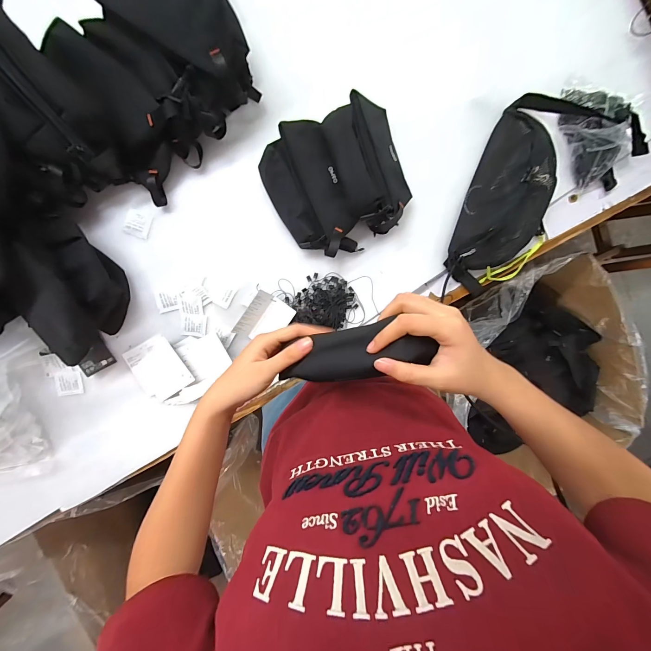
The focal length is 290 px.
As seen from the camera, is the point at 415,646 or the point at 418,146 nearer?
the point at 415,646

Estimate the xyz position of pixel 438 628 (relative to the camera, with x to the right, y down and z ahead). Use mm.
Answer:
(61, 164, 156)

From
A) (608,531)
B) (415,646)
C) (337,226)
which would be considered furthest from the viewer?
(337,226)

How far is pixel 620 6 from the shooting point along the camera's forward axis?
20.52 inches

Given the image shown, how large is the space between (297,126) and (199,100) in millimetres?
148

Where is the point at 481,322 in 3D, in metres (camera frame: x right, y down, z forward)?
(0.461, -0.010, 0.847)

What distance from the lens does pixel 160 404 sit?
531 mm

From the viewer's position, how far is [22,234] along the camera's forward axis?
402 millimetres

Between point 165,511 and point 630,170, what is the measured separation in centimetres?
96.7

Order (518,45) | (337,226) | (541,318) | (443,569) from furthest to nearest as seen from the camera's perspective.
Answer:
(541,318)
(518,45)
(337,226)
(443,569)

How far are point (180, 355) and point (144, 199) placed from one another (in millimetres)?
274

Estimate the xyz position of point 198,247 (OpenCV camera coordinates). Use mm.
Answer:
(-229, -141, 518)

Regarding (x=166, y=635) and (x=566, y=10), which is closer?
(x=166, y=635)

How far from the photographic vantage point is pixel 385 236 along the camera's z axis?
53.9 cm

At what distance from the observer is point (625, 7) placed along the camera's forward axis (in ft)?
1.708

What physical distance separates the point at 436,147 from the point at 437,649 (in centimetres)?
66.9

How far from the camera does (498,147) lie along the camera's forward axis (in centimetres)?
52.0

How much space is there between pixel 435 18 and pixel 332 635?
3.016 feet

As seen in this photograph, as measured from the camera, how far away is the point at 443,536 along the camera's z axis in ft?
0.607

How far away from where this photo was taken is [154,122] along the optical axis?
1.406 feet

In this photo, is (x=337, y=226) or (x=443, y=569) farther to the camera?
(x=337, y=226)

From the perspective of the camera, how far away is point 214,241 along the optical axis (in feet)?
1.705

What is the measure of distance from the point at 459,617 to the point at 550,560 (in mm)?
62
